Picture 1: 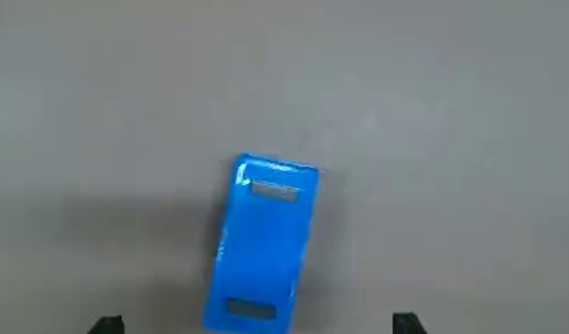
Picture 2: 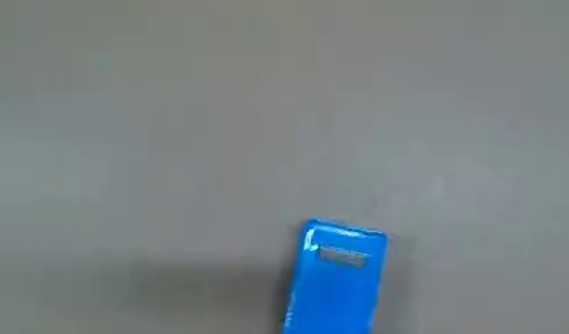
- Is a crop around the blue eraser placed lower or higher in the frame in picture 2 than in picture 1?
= lower
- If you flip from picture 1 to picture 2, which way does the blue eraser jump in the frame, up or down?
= down
